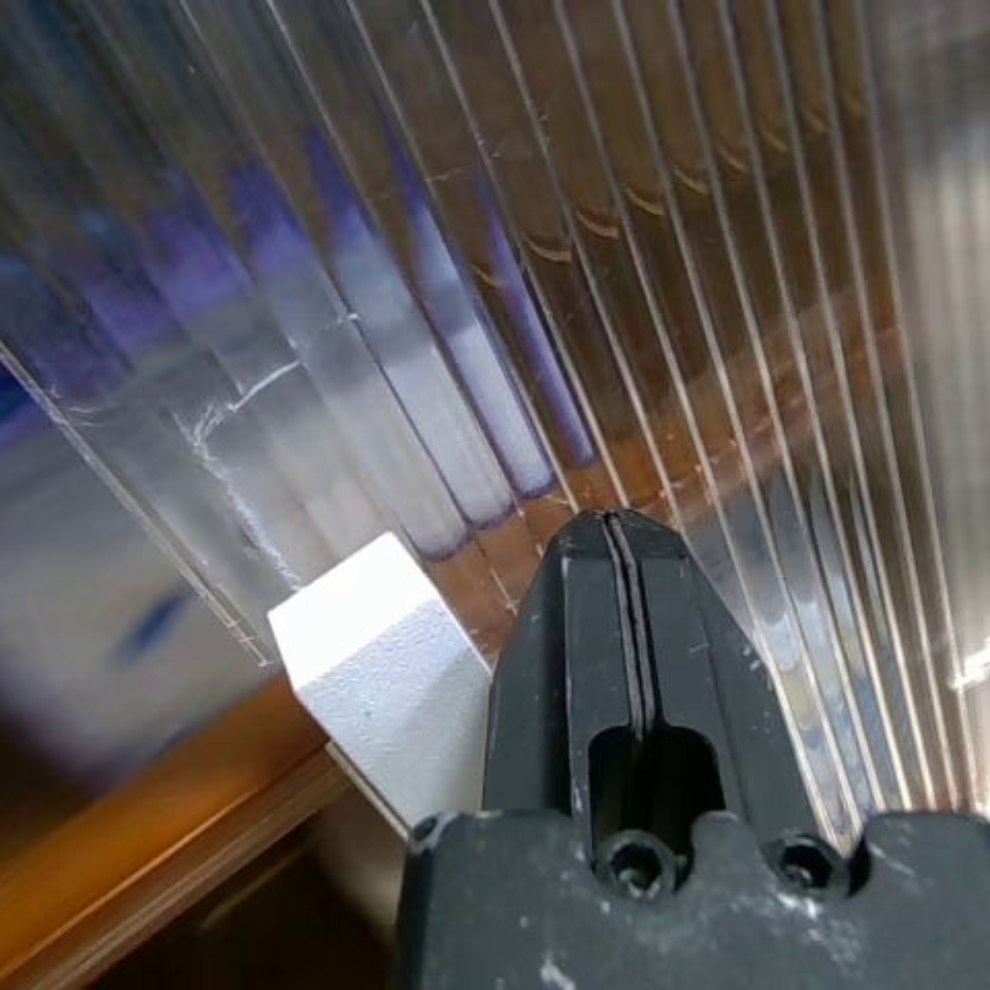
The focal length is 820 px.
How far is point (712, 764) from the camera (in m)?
0.068
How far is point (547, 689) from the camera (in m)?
0.074
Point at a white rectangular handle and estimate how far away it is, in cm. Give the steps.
Location: (380, 669)
Edge pixels: (330, 735), (470, 640)
Size in the image = √((470 − 330)² + (735 − 640)²) = 169 px
Physical size ≈ 1.9 cm
Distance from the camera = focal length × physical size ÷ size in the image = 820 × 1.9 ÷ 169 = 9.2 cm
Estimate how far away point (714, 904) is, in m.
0.059
